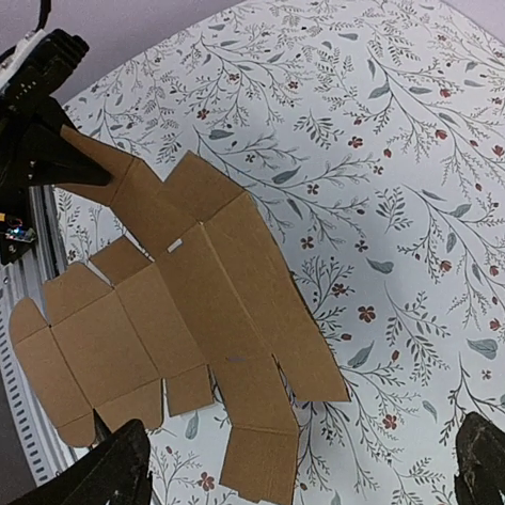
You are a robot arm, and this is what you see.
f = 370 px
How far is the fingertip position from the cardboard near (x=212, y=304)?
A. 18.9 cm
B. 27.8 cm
A
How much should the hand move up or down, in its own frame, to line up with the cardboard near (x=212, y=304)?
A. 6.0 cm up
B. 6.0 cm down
B
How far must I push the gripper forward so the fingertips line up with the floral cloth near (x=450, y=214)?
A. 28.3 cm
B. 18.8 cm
A
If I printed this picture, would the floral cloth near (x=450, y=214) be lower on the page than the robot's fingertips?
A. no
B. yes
A
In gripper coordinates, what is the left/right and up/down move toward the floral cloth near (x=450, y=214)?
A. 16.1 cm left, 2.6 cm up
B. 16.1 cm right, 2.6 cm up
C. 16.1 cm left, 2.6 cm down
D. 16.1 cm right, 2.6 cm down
D
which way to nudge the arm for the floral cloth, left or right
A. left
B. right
B
